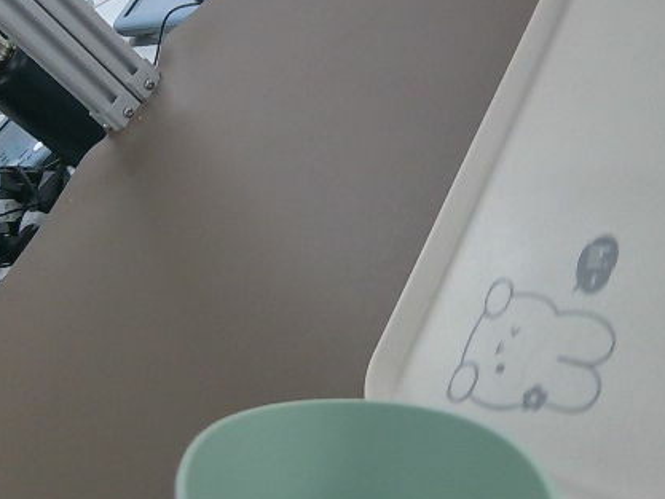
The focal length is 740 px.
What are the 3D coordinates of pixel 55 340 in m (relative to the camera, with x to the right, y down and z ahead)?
(-0.201, 0.066, 0.532)

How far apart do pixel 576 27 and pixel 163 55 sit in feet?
1.40

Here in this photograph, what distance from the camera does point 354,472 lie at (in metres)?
0.18

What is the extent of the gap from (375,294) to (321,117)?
16.6cm

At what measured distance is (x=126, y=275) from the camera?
1.730 feet

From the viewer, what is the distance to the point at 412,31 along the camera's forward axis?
19.75 inches

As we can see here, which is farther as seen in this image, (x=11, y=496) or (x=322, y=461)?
(x=11, y=496)

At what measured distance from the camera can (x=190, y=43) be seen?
27.22 inches

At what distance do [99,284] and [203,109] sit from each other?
0.552 ft

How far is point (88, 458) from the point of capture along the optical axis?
439 millimetres

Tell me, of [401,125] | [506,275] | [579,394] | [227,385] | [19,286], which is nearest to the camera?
[579,394]

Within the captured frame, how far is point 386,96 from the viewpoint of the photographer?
18.75 inches

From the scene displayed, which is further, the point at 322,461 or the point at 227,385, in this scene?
the point at 227,385

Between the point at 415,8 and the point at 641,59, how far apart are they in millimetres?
187

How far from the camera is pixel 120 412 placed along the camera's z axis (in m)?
0.45

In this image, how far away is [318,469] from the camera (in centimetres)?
17.6

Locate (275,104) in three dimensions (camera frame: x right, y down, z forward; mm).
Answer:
(-43, -108, 546)

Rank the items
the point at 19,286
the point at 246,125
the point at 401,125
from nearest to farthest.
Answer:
the point at 401,125 → the point at 246,125 → the point at 19,286

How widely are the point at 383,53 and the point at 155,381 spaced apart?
0.26 metres

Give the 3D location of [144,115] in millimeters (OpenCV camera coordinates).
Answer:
(-169, -121, 658)

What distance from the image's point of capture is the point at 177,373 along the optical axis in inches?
17.21

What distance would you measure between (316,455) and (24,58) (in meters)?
0.67

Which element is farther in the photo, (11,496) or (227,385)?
(11,496)
